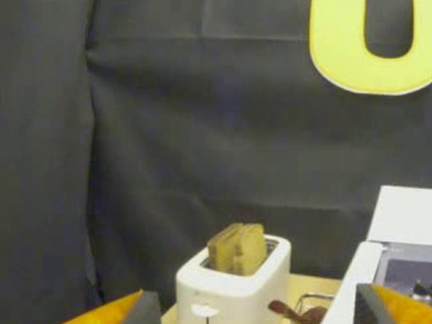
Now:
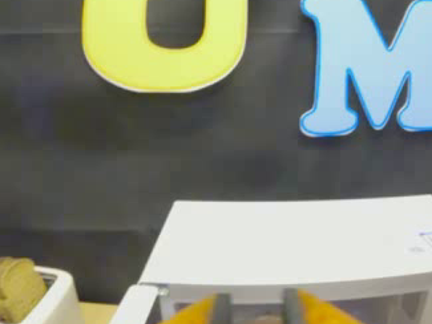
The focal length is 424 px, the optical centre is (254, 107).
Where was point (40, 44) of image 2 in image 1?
[272, 49]
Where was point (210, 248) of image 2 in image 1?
[417, 218]
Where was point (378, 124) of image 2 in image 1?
out of view
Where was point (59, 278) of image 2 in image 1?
[279, 243]
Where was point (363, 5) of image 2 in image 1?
out of view
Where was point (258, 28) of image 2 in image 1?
out of view
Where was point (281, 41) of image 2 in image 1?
out of view
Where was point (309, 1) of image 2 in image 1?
out of view
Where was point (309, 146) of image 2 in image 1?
out of view
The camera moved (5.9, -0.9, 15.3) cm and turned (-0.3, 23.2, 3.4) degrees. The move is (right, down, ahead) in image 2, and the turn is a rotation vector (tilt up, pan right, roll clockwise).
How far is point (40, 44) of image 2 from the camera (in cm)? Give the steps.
In image 1: (272, 49)
Lens distortion: too large to triangulate
Depth ≈ 68.6 cm
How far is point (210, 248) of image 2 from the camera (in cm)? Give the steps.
In image 1: (417, 218)
Lens distortion: too large to triangulate
Depth ≈ 46.4 cm
